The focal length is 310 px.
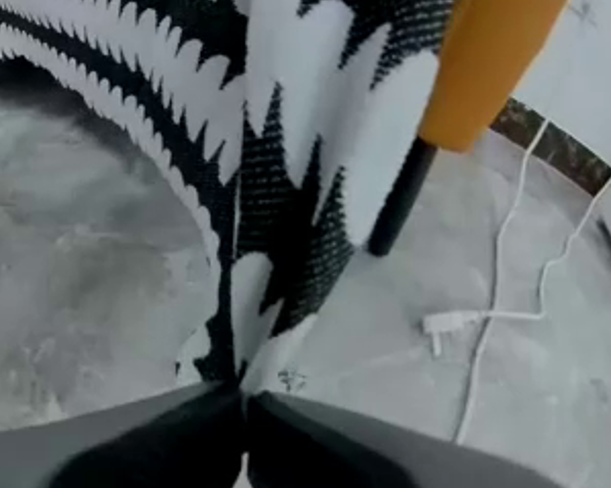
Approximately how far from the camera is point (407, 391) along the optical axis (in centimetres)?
25.1

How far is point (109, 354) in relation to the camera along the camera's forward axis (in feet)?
0.606

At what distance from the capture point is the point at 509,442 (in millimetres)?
254

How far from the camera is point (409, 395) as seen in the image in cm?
24.9

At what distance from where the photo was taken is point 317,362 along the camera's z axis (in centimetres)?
23.9

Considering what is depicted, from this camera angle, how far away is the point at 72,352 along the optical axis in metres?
0.175
